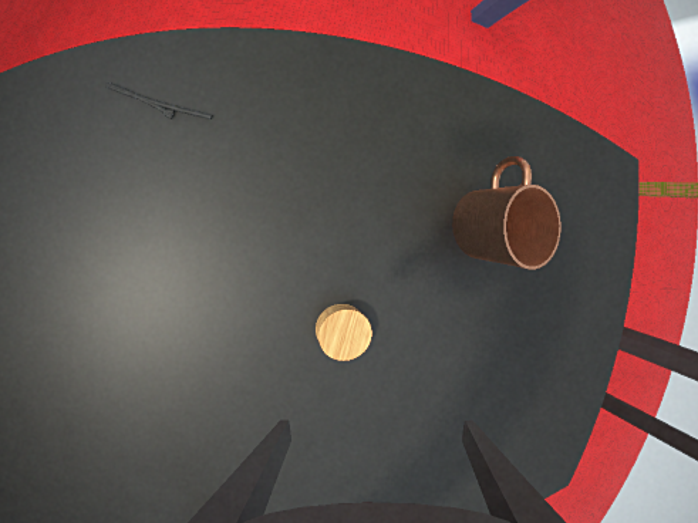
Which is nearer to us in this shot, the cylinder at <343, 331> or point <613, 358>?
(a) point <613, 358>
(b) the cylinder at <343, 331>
b
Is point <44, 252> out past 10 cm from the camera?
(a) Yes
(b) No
a
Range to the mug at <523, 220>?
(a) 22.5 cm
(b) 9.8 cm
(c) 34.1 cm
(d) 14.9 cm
c
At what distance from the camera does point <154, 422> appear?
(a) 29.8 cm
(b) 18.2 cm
a
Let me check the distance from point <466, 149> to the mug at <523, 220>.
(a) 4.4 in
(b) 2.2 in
a
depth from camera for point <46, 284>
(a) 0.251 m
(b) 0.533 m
a
